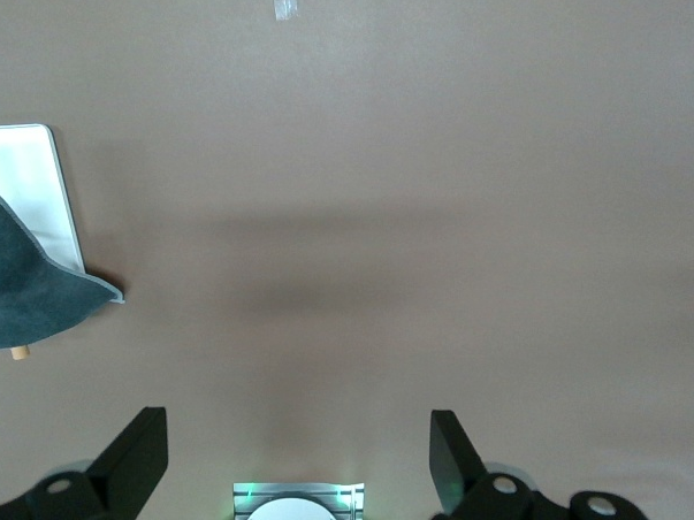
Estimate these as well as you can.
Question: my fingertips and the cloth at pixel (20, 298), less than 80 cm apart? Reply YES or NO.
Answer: YES.

